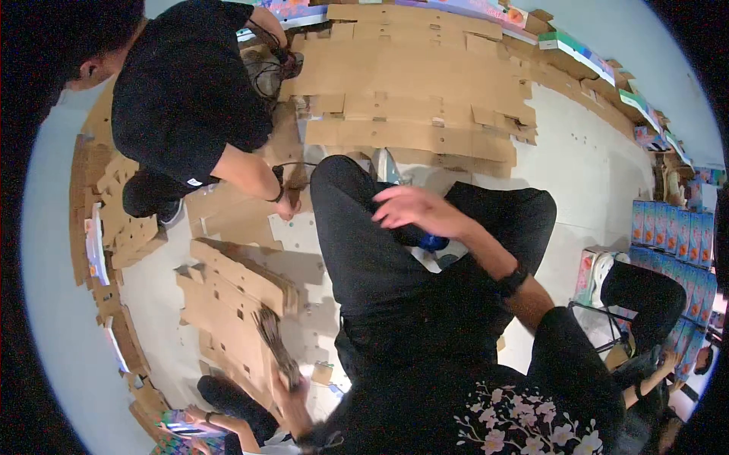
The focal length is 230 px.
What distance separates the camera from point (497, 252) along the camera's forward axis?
0.340 meters

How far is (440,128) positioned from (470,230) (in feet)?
1.380

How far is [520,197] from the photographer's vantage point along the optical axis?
1.868 feet

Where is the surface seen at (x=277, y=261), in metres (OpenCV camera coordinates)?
(-0.365, 0.075, 0.798)

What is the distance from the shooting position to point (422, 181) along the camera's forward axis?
0.733m

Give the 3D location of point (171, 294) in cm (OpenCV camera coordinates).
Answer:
(-109.8, 28.6, 85.8)

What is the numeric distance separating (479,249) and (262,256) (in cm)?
74.0

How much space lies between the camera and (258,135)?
2.265 ft

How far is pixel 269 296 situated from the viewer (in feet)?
1.932

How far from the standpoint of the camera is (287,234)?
788mm

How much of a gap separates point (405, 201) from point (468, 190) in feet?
1.294

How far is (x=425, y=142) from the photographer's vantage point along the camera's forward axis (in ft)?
2.113

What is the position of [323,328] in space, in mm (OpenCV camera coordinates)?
(-208, 339, 845)

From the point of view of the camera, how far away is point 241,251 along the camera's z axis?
0.786 m

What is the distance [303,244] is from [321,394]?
2.246 feet

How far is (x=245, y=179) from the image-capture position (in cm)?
39.5
